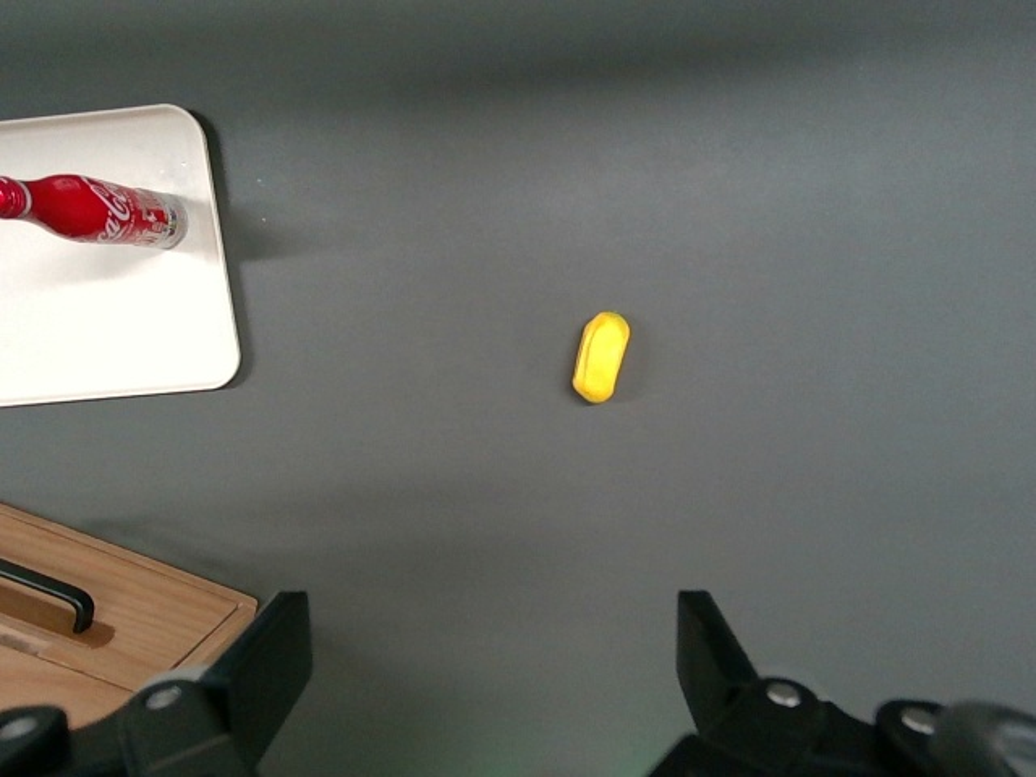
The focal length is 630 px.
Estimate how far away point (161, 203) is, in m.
0.561
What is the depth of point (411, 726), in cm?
67.2
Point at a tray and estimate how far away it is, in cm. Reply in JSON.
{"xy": [114, 332], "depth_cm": 61.0}
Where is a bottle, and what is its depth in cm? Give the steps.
Location: (97, 211)
Opposite edges: (88, 241), (95, 180)
Size in pixels = √((95 - 88)² + (241 - 180)²) = 61 px
Actual size ≈ 4.9 cm
Depth = focal length · actual size / size in pixels = 630 · 4.9 / 61 = 50.6 cm
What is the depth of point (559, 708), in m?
0.663
